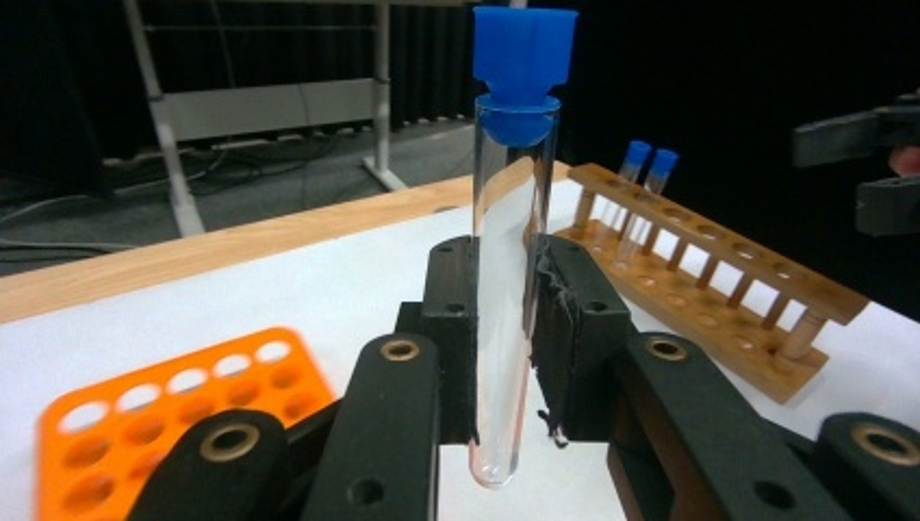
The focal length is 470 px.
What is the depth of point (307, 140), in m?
2.23
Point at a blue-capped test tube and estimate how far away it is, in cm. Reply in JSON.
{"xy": [665, 157], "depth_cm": 37.9}
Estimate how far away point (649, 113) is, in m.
1.10
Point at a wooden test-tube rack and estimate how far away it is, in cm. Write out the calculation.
Position in the image: (769, 352)
Edge pixels: (574, 226), (813, 345)
Size in pixels = √((813 − 574)² + (345 − 226)²) = 267 px
Real size ≈ 21.8 cm
Distance from the camera = focal length × real size ÷ size in pixels = 470 × 21.8 ÷ 267 = 38.4 cm
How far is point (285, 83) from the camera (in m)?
1.93
